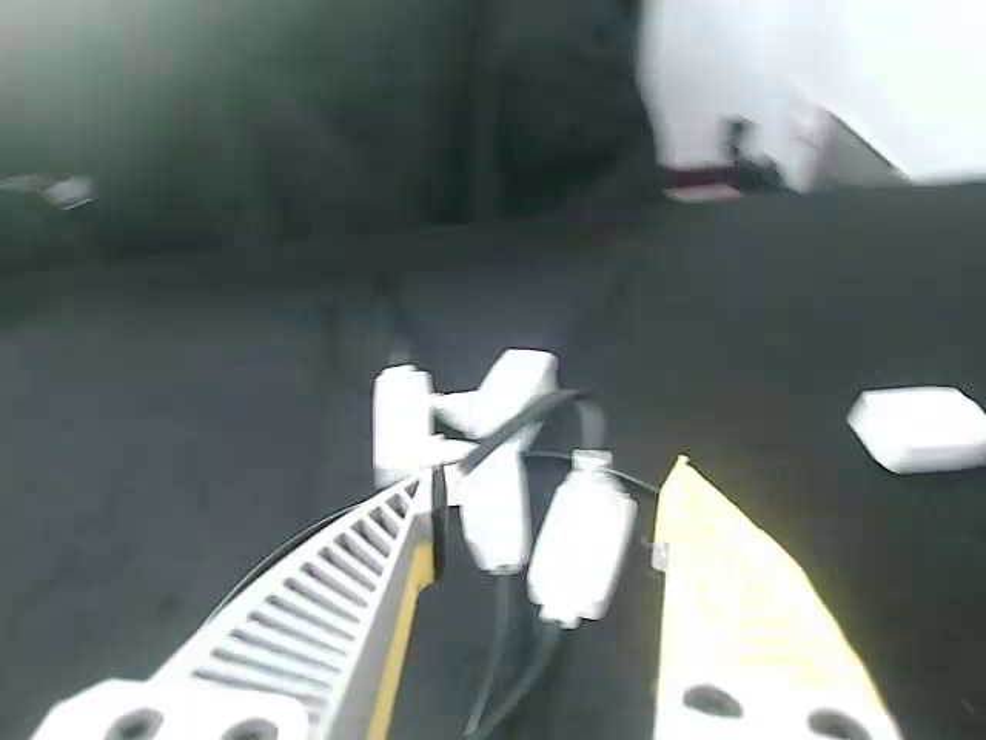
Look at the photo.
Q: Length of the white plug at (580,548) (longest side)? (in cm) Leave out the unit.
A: 5.9
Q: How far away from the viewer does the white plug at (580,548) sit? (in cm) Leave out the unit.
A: 26.5
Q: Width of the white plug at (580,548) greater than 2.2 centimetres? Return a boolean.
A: True
